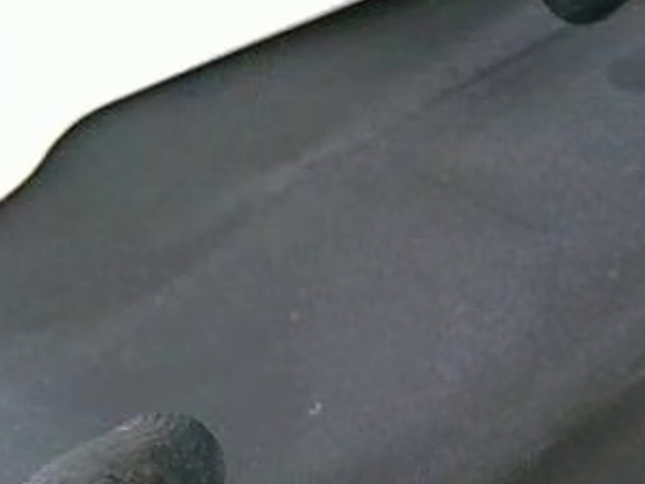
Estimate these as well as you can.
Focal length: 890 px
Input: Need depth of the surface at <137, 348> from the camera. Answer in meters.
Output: Roughly 0.155 meters from the viewpoint.
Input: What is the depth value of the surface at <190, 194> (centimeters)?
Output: I'd estimate 18.0 centimeters.
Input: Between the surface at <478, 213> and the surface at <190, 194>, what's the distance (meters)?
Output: Around 0.057 meters.
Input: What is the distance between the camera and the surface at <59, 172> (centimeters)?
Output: 19.1 centimeters or so.
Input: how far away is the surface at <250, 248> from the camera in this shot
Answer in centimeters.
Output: It's roughly 16.7 centimeters from the lens.
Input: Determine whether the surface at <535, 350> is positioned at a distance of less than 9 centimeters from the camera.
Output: No
